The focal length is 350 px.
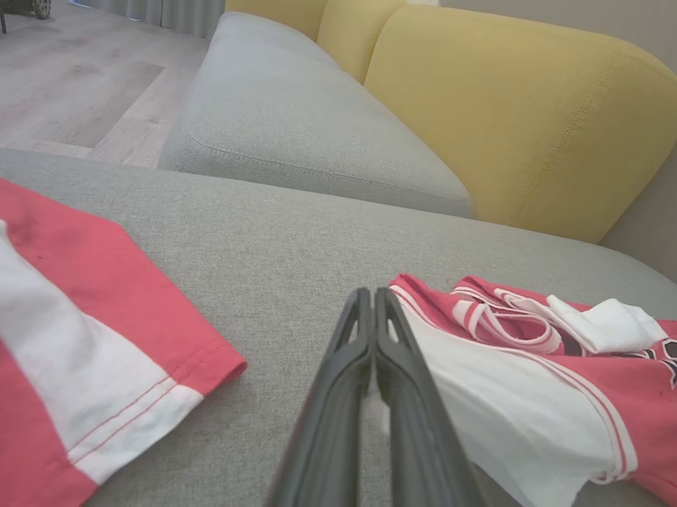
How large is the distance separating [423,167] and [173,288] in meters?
0.553

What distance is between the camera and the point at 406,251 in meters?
0.321

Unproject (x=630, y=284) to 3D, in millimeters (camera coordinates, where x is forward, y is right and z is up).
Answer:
(459, 424, -46)

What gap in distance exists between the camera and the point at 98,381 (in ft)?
0.470

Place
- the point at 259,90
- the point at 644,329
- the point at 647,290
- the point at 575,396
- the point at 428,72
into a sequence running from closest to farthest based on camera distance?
1. the point at 575,396
2. the point at 644,329
3. the point at 647,290
4. the point at 259,90
5. the point at 428,72

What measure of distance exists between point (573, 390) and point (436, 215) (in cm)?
28.8

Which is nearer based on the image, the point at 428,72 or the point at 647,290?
the point at 647,290

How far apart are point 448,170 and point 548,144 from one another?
209mm

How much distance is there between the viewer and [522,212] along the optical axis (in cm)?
64.0

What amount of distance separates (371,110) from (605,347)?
0.780m

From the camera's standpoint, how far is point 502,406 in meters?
0.131

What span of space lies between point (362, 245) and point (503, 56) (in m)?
0.645

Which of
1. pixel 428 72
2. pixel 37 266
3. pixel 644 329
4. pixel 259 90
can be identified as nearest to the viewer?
pixel 37 266

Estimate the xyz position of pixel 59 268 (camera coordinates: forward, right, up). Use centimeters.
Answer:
(18.1, -14.0, -0.8)

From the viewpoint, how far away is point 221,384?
173 millimetres

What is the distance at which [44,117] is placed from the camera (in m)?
1.091

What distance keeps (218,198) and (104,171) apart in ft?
0.322

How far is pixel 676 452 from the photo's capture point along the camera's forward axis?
173mm

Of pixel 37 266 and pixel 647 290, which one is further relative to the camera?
pixel 647 290

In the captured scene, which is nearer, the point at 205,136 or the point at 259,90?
the point at 205,136

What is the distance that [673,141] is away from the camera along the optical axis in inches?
22.86

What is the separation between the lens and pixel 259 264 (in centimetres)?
25.1

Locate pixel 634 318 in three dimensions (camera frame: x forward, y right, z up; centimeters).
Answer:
(23.2, 21.7, -4.9)
